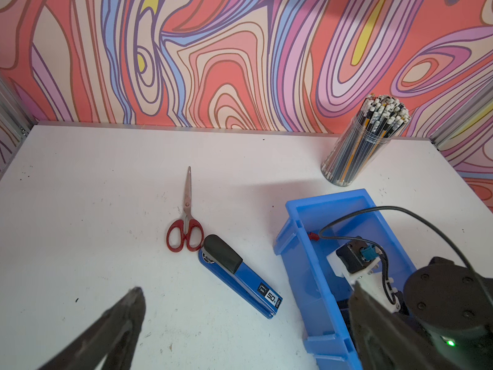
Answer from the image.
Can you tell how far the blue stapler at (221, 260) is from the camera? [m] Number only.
0.303

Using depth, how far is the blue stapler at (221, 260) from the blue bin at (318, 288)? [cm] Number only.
13.4

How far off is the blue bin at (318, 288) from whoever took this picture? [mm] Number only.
259

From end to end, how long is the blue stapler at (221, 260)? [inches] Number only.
5.6

